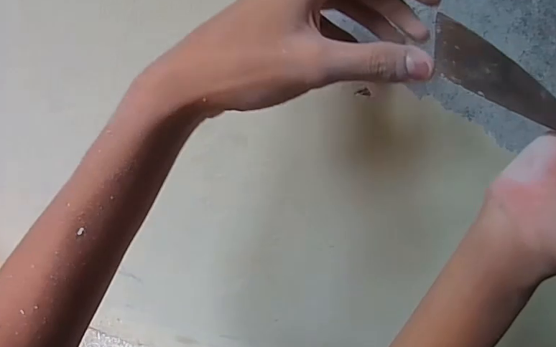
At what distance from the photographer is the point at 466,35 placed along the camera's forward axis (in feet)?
0.689

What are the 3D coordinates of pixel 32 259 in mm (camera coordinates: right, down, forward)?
(-142, 50, 227)

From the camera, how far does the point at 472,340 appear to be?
0.775 ft

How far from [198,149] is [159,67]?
21.4 cm

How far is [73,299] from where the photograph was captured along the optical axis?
0.239 meters

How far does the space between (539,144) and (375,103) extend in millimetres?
185

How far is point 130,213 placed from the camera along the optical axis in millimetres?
245

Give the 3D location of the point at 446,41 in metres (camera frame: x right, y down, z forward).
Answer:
(0.096, -0.072, 0.225)

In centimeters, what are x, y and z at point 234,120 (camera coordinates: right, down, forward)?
(-3.9, -4.9, 40.7)

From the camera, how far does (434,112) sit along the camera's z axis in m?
0.374

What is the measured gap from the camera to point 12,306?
223mm

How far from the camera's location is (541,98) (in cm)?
19.5

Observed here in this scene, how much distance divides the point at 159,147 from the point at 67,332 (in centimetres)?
13.6

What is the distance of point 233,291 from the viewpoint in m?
0.604

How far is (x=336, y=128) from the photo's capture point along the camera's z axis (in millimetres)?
403
